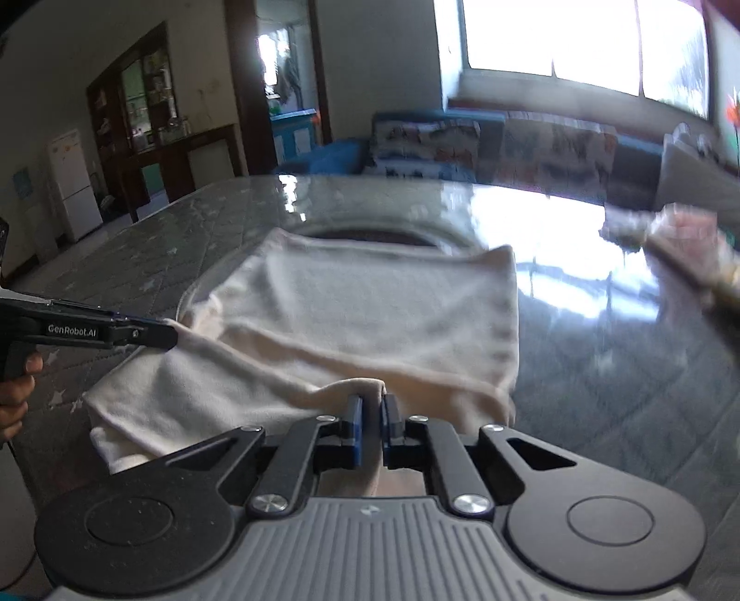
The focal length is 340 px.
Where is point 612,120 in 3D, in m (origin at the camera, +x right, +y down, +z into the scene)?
(1.689, -1.388, 1.638)

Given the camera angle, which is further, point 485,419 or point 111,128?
point 111,128

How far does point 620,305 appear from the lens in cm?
25.9

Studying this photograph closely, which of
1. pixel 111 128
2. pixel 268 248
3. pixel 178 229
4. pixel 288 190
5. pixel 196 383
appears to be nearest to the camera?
pixel 196 383

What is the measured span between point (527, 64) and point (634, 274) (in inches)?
101.02

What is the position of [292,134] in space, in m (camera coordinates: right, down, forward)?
(-0.815, -1.959, 3.191)

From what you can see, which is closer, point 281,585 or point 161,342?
point 281,585

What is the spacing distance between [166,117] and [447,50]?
2.872 m

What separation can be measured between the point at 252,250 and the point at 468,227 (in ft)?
0.903

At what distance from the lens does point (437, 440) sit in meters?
0.080

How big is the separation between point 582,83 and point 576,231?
2311 mm

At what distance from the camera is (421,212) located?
1.508 ft

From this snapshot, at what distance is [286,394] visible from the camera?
0.176m

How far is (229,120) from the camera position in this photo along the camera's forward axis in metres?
2.355

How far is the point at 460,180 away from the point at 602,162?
2.525 ft

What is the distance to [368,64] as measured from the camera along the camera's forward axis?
5.618 feet

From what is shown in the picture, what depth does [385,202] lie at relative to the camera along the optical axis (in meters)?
0.503

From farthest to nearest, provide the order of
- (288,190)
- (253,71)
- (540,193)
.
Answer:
(253,71) → (540,193) → (288,190)

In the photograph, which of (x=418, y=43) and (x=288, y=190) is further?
(x=418, y=43)

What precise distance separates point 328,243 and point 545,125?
160.5 cm

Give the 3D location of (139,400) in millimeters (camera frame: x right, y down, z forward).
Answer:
(-153, 53, 186)

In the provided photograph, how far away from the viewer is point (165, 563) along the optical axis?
0.036m

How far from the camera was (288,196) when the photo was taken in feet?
1.918
